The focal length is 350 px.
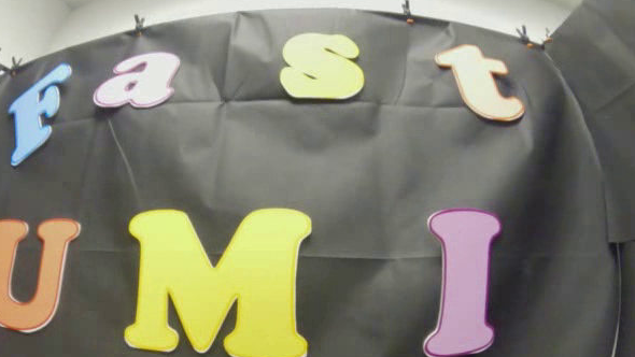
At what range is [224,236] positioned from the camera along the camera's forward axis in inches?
24.04

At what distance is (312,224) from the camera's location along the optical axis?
62.8 cm

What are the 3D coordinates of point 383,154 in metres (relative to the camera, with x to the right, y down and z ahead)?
(0.139, -0.062, 0.722)

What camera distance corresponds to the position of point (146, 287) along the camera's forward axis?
0.554m

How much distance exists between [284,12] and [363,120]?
522 mm

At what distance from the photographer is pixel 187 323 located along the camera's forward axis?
53.0cm

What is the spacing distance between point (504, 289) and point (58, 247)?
92.4 cm

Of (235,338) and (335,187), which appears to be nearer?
(235,338)

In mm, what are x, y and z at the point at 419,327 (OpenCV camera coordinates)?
(193, 284, 544)

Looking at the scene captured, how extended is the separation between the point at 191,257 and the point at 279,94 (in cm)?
46.7

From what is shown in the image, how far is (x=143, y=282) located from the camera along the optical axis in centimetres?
55.8

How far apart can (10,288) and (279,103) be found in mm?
794

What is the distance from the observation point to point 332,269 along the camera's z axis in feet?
1.919

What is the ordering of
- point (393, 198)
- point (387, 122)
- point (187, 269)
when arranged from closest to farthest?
point (187, 269), point (393, 198), point (387, 122)

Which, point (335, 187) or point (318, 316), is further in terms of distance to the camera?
point (335, 187)

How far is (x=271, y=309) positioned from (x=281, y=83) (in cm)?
57.9

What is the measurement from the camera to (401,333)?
539 millimetres

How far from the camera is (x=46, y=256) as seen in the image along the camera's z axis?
562 millimetres

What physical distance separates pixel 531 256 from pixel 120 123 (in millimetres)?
968

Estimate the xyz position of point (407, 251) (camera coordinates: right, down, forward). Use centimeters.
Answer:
(16.6, 14.1, 60.3)

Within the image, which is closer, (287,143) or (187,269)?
(187,269)

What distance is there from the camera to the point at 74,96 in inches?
31.31

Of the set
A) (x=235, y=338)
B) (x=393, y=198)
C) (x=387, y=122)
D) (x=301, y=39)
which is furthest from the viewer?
(x=301, y=39)
